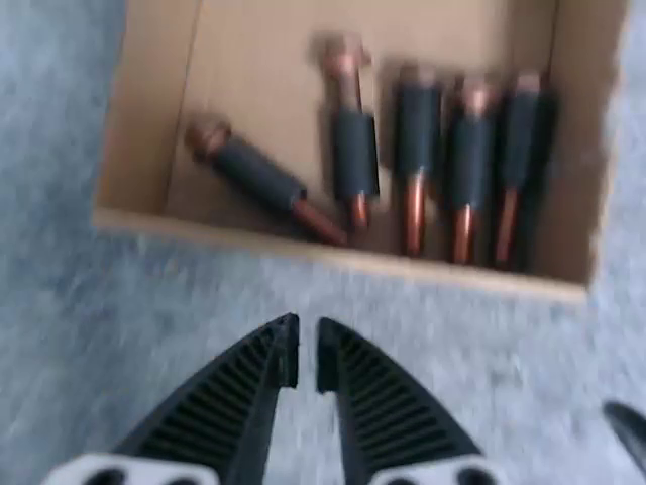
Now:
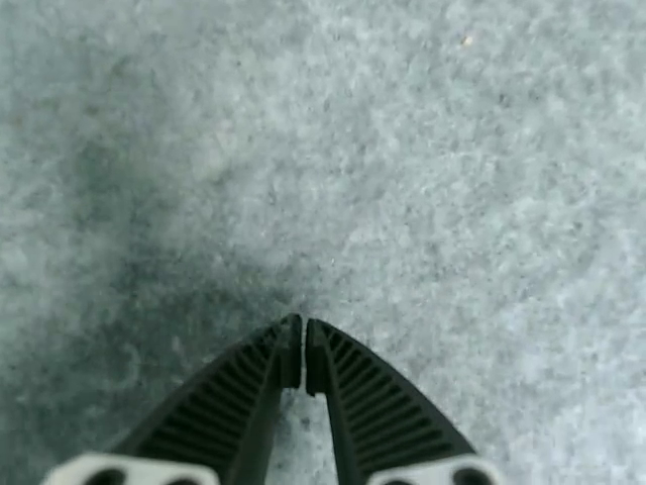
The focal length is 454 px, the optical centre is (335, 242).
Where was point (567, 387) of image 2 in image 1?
out of view
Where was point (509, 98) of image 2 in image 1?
out of view
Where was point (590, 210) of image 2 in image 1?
out of view
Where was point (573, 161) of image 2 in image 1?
out of view
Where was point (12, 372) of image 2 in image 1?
out of view
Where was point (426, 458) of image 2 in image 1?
on the gripper
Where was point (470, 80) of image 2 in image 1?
out of view
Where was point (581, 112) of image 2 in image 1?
out of view
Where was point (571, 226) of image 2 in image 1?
out of view
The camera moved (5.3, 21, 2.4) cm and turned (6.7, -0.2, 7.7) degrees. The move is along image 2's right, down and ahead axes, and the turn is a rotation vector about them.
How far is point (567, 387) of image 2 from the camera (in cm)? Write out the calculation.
In image 1: out of view, so can't triangulate
Depth ≈ 12.2 cm
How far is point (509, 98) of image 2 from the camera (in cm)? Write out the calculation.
In image 1: out of view, so can't triangulate
Depth ≈ 13.5 cm
